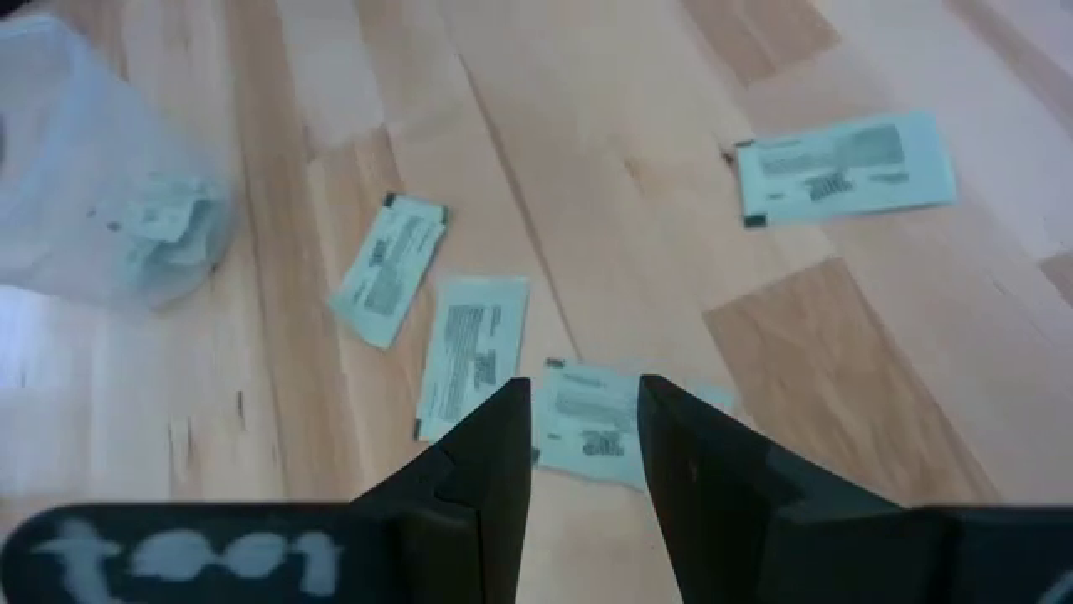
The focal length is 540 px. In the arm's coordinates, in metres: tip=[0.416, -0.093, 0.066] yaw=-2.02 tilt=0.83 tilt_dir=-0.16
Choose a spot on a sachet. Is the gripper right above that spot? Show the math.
Sachet: pixel (590, 418)
Going straight down, the gripper lands at: (639, 458)
Gap right in the picture ≈ -0.015 m
Gap up in the picture ≈ 0.013 m
Picture right, in the arm's axes = (cos(yaw), sin(yaw)) = (cos(-2.02), sin(-2.02)) = (-0.434, -0.901)
Picture up, in the arm's axes = (-sin(yaw), cos(yaw)) = (0.901, -0.434)
Move = gap right × picture right + gap up × picture up = -0.015 × (-0.434, -0.901) + 0.013 × (0.901, -0.434) = (0.018, 0.008) m
Target = tip + move = (0.416, -0.093) + (0.018, 0.008) = (0.434, -0.085) m
Length of the move = √(0.018² + 0.008²) = 0.01970 m
Lined up (within 0.02 m)? 0.01970 < 0.02, so yes
